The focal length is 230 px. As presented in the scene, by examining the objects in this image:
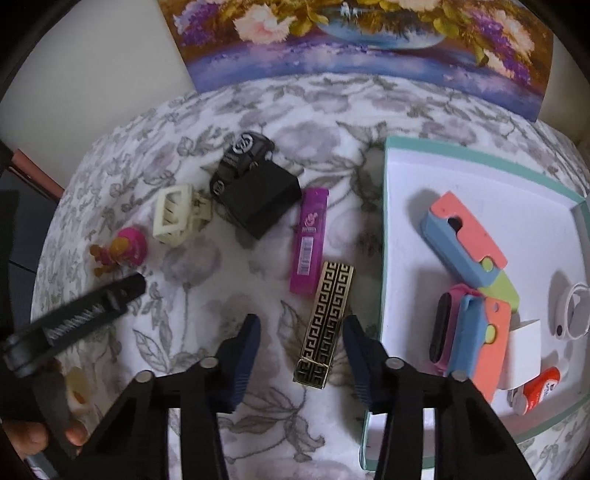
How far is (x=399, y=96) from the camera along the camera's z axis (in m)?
0.204

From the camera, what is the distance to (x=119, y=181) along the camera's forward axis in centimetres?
26.4

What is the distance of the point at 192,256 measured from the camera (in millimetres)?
185

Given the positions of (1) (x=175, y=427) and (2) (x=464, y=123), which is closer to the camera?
(1) (x=175, y=427)

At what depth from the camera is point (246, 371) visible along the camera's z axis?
0.085 m

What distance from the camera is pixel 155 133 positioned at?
0.283 meters

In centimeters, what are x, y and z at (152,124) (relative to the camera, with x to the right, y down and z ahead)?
(-27.4, -25.1, 30.0)

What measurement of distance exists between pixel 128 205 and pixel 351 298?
0.295m

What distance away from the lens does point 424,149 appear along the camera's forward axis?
14.9 centimetres

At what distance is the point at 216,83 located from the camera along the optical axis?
0.912 feet

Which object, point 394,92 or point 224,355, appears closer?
point 224,355

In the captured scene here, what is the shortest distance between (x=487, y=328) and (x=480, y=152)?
14.6 cm

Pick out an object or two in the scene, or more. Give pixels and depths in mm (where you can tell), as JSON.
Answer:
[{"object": "flower painting", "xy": [354, 41]}, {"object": "black toy car", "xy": [240, 157], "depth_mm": 172}, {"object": "black box", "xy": [264, 201], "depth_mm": 154}, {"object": "magenta case", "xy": [309, 240], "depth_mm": 157}]

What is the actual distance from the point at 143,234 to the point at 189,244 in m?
0.062

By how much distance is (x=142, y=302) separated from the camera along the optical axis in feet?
0.598

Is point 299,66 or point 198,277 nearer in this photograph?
point 198,277

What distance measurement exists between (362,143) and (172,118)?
0.323 metres

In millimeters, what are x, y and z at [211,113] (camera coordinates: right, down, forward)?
(-127, -209, 258)
